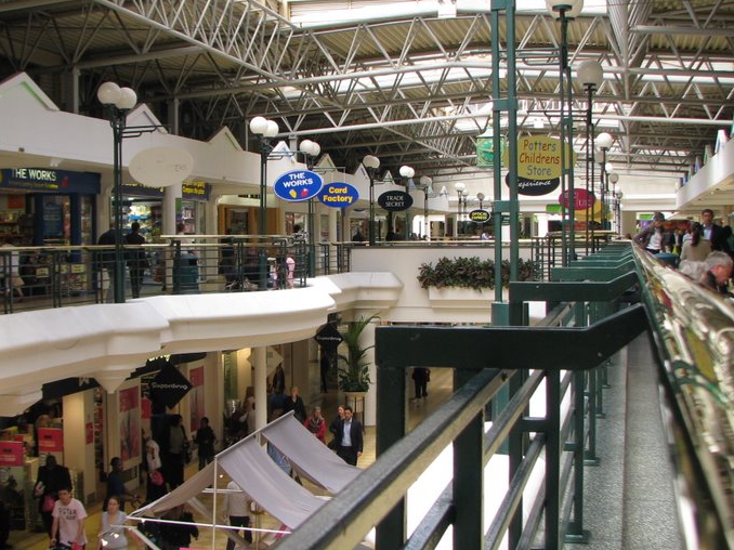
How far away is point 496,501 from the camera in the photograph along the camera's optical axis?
3.70m

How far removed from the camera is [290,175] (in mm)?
24057

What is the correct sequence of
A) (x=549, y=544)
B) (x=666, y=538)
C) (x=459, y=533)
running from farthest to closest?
1. (x=666, y=538)
2. (x=549, y=544)
3. (x=459, y=533)

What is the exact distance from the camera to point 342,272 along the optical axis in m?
28.2

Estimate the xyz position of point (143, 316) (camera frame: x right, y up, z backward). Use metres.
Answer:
(-3.36, -0.62, -14.83)

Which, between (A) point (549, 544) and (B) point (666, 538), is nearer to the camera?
(A) point (549, 544)

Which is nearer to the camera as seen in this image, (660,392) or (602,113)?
(660,392)

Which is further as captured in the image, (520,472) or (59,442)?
(59,442)

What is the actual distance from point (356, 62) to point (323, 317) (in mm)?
14050

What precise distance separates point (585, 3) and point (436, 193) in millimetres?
32025

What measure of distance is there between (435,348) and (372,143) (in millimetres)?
41835

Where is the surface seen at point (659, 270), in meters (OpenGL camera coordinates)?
(0.69, 0.01, -2.41)

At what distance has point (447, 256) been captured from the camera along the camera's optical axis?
91.2 feet

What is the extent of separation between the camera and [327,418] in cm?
3042

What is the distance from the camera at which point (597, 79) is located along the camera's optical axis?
15.8m

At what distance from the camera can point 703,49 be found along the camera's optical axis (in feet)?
84.6

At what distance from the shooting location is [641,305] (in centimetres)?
245

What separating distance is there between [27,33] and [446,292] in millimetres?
12894

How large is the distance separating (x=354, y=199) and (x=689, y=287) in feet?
97.8

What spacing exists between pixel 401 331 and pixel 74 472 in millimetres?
18267

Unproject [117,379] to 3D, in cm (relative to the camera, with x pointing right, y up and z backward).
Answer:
(-377, -158, -1488)

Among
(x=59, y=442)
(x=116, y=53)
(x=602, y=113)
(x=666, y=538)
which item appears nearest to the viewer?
(x=666, y=538)

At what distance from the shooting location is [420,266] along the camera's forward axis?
1097 inches
